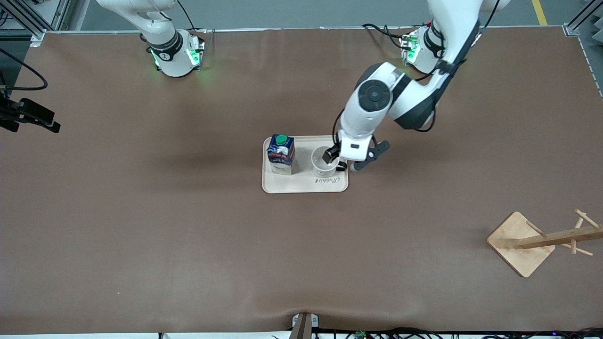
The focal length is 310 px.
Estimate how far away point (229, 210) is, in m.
1.085
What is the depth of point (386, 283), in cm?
99.1
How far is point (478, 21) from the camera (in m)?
0.607
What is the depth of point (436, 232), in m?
1.044
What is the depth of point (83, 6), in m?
2.485
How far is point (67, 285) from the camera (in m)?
1.005
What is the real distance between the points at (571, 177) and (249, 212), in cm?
114.2
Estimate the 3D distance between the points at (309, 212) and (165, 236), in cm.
49.9
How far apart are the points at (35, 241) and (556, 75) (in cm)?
205.4
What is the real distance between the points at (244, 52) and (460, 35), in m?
0.926
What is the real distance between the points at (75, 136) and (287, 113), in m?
0.825
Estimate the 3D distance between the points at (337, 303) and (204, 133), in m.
0.774
